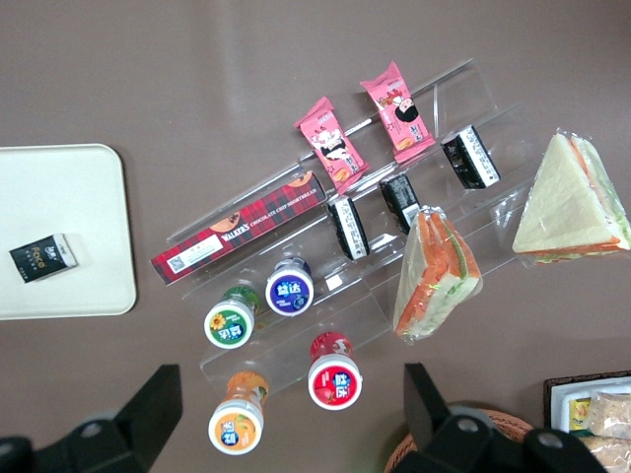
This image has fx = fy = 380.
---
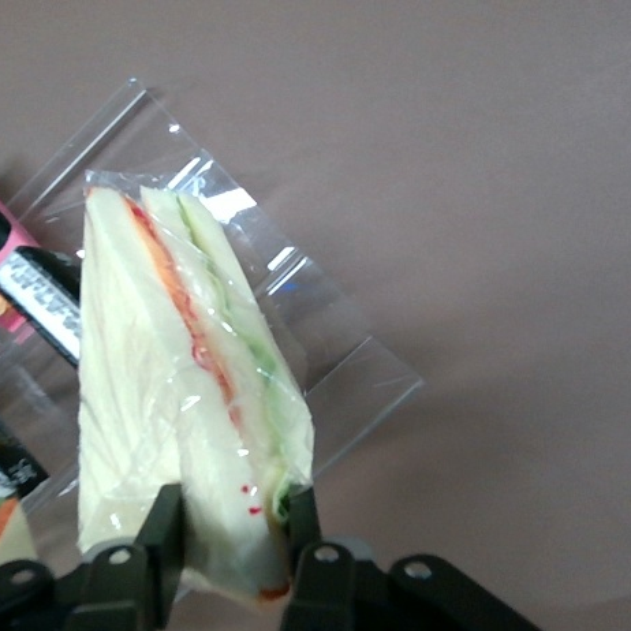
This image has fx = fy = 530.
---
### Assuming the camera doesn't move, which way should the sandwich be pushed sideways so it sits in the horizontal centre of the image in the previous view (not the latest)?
left

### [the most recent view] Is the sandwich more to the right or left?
left

